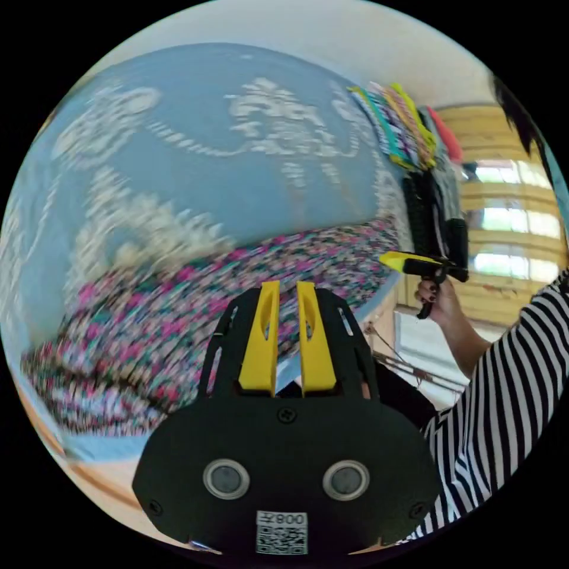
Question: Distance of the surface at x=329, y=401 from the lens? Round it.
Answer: About 5 cm.

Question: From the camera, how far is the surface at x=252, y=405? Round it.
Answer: About 5 cm.

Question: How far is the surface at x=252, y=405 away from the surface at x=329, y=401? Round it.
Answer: About 3 cm.

